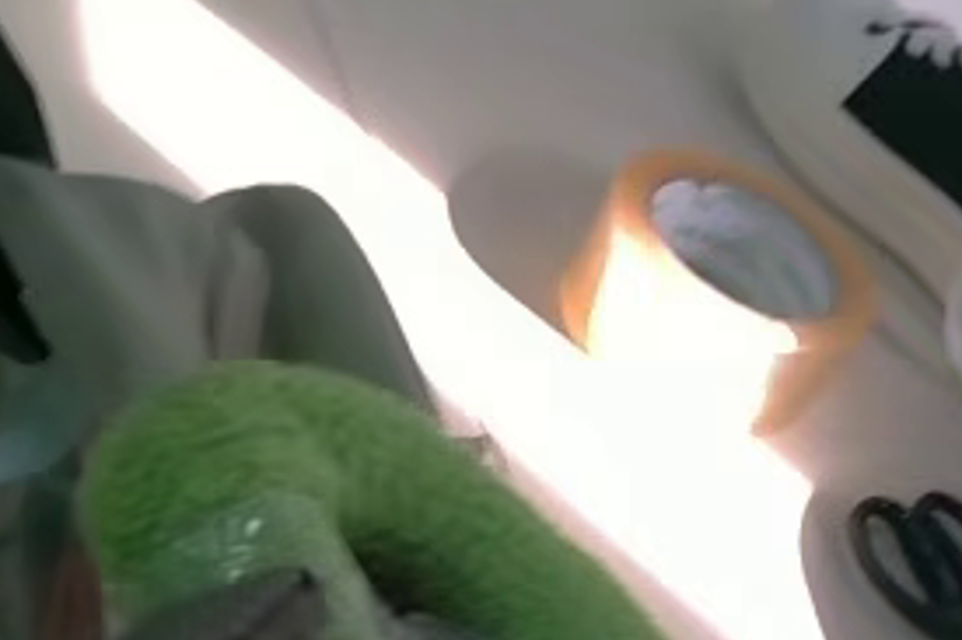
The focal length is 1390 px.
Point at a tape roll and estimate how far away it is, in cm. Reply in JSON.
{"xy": [746, 309], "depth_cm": 44.5}
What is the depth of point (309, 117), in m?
0.491
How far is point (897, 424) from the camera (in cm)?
51.1
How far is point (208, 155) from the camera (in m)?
0.455
